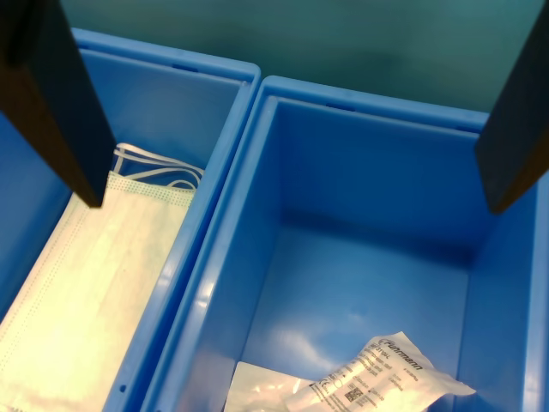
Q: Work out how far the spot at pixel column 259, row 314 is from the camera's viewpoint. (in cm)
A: 34.7 cm
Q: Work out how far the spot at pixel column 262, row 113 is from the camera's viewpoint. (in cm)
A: 28.2 cm
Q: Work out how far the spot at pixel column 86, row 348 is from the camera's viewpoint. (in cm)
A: 33.4 cm
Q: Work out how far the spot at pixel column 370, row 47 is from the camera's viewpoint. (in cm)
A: 35.8 cm
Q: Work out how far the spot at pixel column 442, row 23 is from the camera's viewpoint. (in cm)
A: 32.9 cm
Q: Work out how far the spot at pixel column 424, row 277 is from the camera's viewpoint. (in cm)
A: 35.8 cm
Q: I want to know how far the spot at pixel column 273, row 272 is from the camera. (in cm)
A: 36.4 cm
